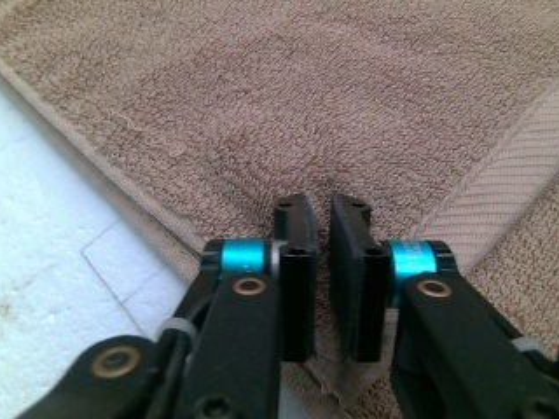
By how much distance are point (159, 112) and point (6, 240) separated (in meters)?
0.066

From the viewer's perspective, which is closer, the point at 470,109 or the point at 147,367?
the point at 147,367

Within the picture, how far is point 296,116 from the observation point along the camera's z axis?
0.430 ft

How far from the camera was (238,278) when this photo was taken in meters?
0.072

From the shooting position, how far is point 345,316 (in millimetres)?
83

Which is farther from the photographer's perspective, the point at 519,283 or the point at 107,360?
the point at 519,283

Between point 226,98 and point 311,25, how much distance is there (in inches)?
2.28

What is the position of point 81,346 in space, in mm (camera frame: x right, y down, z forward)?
(-56, 39, 107)

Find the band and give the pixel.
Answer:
(514, 173)

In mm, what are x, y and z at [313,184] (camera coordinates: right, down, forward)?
(10, -7, 111)

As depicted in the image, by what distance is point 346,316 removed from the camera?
81 mm

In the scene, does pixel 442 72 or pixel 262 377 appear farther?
pixel 442 72

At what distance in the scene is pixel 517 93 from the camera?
13.8 centimetres

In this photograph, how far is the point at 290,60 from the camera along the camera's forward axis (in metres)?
0.152

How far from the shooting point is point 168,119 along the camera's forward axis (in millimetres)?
131

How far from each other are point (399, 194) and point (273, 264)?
0.049 m

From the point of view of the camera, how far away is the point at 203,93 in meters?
0.140

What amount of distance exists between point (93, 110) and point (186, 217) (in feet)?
0.205
